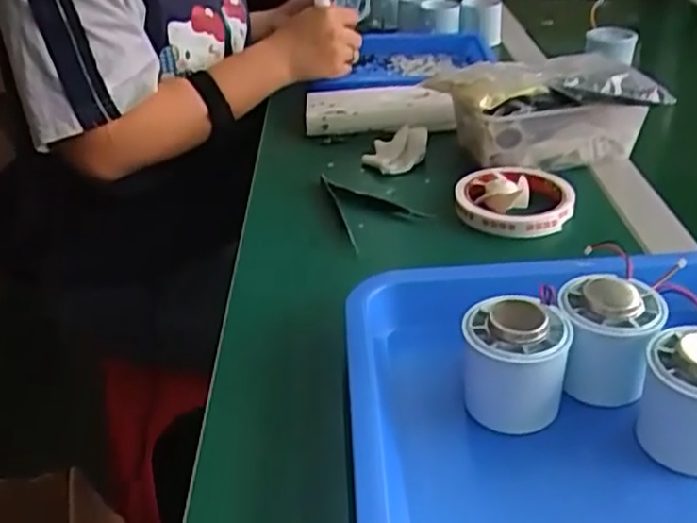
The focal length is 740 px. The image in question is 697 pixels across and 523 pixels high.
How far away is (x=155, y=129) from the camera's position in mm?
715

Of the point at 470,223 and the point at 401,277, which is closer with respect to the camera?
the point at 401,277

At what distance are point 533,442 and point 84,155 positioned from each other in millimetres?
511

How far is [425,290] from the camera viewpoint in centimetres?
45.5

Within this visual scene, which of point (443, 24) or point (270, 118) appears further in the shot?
point (443, 24)

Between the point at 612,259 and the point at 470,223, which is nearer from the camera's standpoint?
the point at 612,259

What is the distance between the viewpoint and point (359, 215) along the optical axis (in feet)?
1.922

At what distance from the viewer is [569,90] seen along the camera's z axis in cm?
57.3

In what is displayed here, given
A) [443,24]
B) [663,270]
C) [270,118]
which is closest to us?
[663,270]

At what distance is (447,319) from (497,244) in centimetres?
11.3

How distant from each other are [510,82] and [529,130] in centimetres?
4.4

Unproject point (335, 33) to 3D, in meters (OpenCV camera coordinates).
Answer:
(-0.014, -0.237, 0.767)

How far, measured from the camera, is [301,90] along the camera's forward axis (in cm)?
77.2

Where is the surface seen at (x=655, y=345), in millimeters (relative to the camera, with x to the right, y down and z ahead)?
(151, 41, 358)

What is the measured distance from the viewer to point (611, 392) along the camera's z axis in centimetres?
39.1

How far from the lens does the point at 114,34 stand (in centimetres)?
67.3

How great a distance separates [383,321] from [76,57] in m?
0.401

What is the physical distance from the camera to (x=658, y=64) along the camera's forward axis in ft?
4.458

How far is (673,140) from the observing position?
158.5 cm

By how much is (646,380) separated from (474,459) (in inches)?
3.95

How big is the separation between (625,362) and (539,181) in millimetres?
248

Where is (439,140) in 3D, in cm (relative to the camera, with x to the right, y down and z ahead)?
(8.7, -11.6, 70.2)

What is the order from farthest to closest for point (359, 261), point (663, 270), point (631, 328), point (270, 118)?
point (270, 118), point (359, 261), point (663, 270), point (631, 328)
